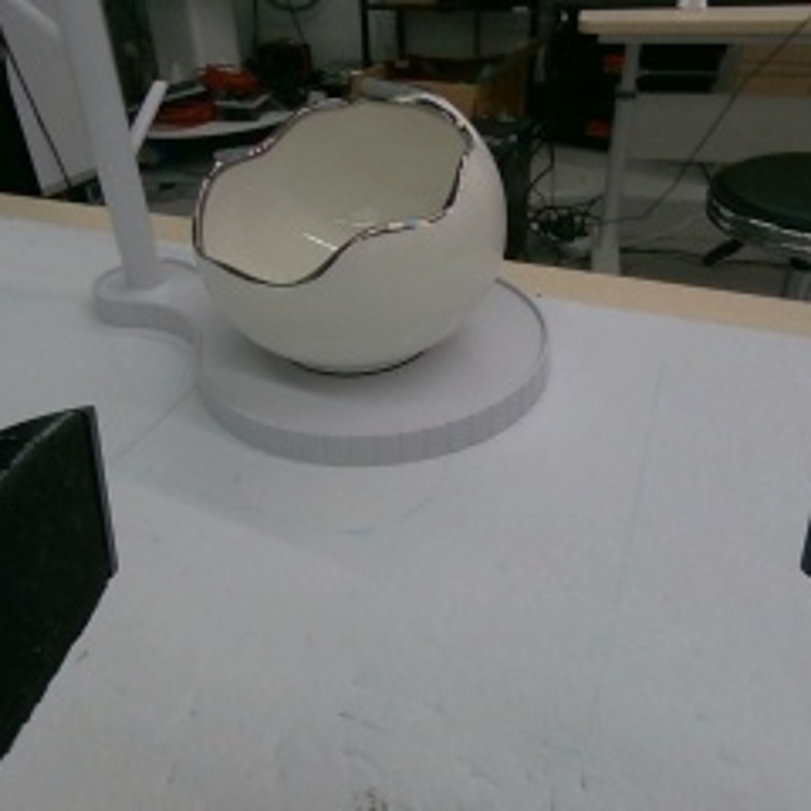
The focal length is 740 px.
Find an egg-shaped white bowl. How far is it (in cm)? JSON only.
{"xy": [356, 244], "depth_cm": 25.7}
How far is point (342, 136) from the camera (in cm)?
34.2
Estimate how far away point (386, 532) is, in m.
0.261
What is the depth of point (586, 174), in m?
2.460
